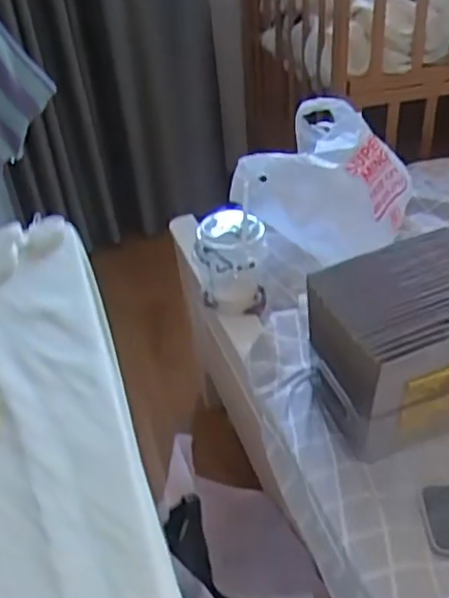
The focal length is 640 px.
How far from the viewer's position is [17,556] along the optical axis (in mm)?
270

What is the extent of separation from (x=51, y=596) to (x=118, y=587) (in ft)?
0.085

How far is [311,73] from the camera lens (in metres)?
1.389

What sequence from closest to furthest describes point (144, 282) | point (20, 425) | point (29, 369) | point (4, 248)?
point (20, 425)
point (29, 369)
point (4, 248)
point (144, 282)

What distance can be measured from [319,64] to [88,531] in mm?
1252

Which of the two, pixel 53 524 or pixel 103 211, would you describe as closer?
pixel 53 524

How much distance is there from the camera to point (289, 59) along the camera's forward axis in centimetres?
158.8

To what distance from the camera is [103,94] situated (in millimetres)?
1798

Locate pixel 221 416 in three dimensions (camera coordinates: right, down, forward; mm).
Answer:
(-5, 233, 1284)

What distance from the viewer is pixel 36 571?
0.264 metres

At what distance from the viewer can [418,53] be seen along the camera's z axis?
1.317 meters

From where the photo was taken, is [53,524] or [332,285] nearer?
[53,524]

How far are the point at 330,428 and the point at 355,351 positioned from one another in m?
0.146

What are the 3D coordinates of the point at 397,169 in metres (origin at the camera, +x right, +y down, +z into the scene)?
(0.273, -0.204, 0.990)

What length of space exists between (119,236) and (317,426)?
134.4cm

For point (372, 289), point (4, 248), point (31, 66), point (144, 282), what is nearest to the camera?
point (4, 248)

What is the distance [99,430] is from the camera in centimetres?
32.3

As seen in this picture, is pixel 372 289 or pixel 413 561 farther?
pixel 372 289

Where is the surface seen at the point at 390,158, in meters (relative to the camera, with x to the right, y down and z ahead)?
(0.258, -0.218, 0.976)

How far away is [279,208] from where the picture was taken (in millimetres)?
972

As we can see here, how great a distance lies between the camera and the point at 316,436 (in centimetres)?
74.0

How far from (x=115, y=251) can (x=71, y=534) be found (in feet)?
5.595

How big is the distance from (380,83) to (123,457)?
1180mm
